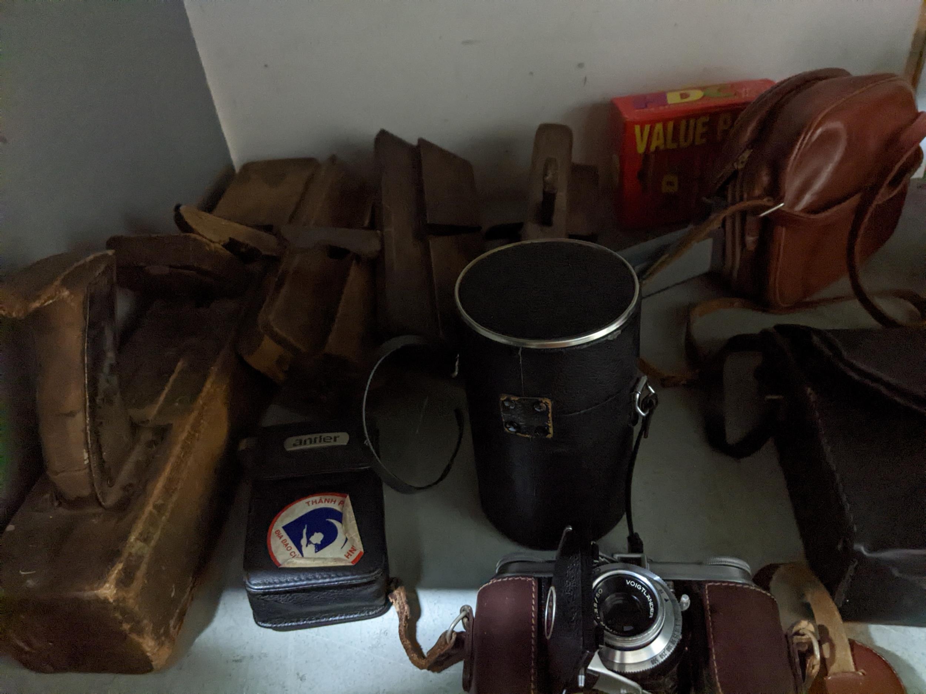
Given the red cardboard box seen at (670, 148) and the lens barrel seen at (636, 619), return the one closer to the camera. the lens barrel
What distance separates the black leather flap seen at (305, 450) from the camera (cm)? 51 centimeters
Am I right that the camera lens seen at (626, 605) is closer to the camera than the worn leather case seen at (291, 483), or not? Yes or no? yes
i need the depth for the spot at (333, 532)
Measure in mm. 477 millimeters
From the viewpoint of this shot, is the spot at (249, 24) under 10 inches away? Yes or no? no
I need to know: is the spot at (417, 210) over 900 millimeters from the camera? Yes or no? no
